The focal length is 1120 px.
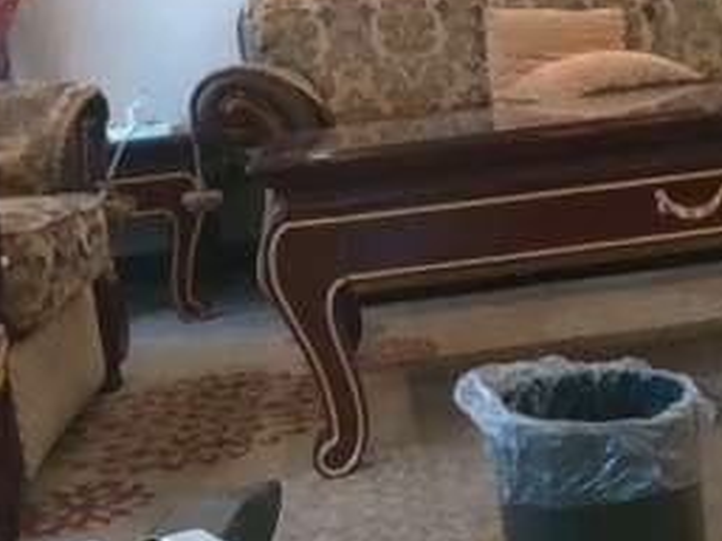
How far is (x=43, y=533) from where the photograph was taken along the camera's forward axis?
1719 millimetres

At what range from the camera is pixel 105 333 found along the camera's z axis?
241.2cm

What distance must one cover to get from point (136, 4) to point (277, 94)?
107.3 cm

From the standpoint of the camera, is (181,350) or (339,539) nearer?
(339,539)

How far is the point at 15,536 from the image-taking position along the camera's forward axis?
169.3 centimetres

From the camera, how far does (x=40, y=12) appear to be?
3.732 meters

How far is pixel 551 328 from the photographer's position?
2.509 m

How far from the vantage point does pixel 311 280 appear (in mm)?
1729

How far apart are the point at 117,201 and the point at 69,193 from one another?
1.054 feet

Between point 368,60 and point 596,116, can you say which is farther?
point 368,60

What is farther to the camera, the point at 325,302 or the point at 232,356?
the point at 232,356

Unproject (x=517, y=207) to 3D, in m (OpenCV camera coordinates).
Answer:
(0.245, -0.099, 1.714)

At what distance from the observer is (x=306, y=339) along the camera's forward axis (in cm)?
175.0

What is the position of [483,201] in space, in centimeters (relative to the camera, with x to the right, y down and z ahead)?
(19.2, -10.7, 171.0)

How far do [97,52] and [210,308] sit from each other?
1.101 metres

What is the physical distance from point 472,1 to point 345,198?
6.444 feet

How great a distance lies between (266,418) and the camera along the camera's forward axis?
2142 millimetres
